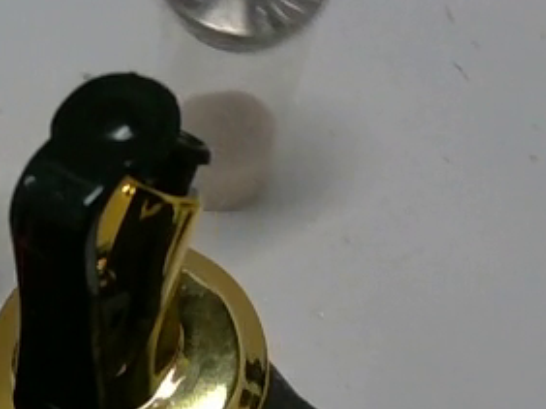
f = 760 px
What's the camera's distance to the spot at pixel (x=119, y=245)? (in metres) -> 0.087
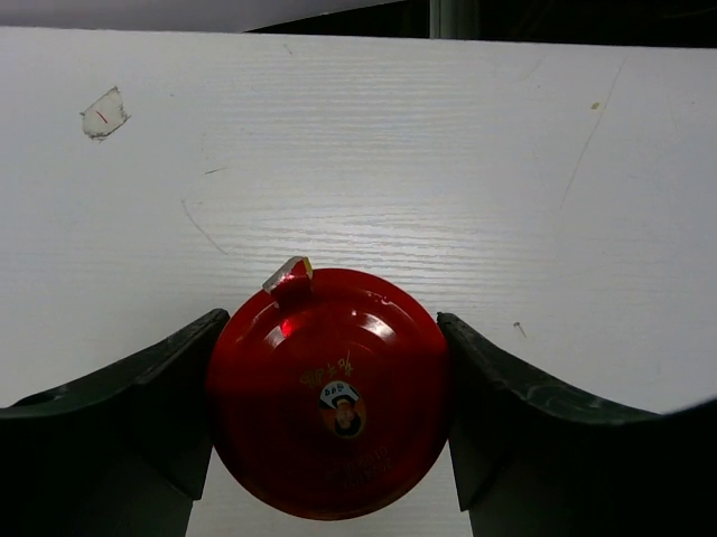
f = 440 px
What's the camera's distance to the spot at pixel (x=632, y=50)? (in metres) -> 0.257
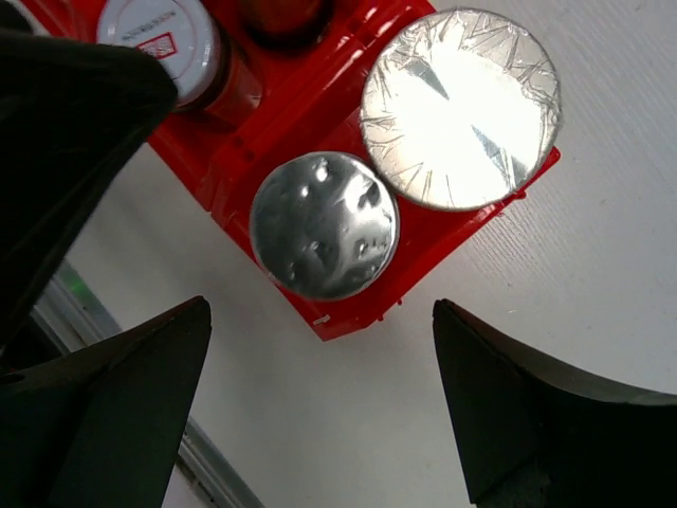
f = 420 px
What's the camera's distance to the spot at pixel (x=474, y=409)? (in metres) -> 0.105
